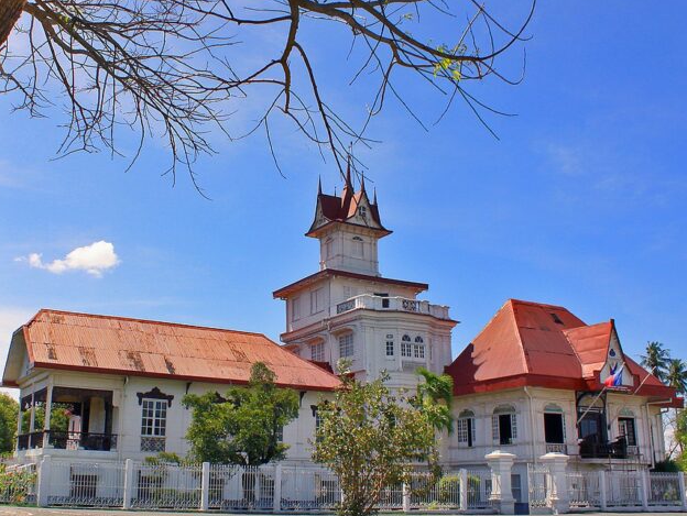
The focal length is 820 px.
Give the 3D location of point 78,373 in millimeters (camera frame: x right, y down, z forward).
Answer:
(-9175, 4006, 28337)

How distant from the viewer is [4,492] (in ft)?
76.5

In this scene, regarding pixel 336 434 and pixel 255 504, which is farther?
pixel 255 504

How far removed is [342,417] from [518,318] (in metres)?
26.1

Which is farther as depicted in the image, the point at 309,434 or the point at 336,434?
the point at 309,434

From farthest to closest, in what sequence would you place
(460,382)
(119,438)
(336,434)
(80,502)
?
(460,382) → (119,438) → (80,502) → (336,434)

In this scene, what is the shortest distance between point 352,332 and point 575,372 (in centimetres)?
1051

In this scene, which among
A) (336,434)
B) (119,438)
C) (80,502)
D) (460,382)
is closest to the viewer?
(336,434)

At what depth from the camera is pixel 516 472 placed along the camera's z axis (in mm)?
32231

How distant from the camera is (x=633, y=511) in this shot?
2976cm

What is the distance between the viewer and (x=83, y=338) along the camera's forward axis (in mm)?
29792

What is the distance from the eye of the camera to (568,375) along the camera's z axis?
37031 millimetres

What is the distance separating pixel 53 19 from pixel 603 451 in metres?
34.9

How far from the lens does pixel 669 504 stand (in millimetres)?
31598

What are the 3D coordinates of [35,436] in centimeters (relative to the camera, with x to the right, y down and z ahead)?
(-1127, 653, 2994)

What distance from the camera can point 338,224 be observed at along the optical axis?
45174 millimetres

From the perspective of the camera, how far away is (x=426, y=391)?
37.9 metres

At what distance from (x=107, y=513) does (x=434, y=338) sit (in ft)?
84.8

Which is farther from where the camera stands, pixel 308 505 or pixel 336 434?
pixel 308 505

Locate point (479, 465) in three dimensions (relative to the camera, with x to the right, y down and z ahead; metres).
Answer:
(6.21, 9.51, 37.67)

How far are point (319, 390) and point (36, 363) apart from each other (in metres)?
10.7

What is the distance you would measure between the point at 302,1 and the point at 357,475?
11.1 m

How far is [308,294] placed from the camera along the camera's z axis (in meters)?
45.1
